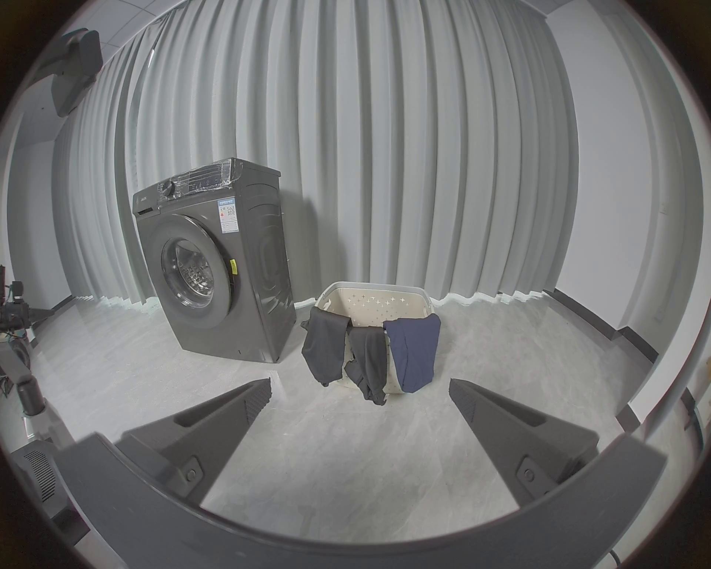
Tell me how far into the scene the surface at (528, 265) sits, measured from the camera.
Answer: 122.5 centimetres
Tell me how far into the scene the surface at (280, 251) sits, measured from the camera.
Answer: 89.7 centimetres
Tell me how far into the scene the surface at (423, 239) sits, measured from the camera.
Answer: 114.7 centimetres
Tell me how far into the scene the surface at (246, 247) sits, measured from the camera.
Answer: 59.3 centimetres
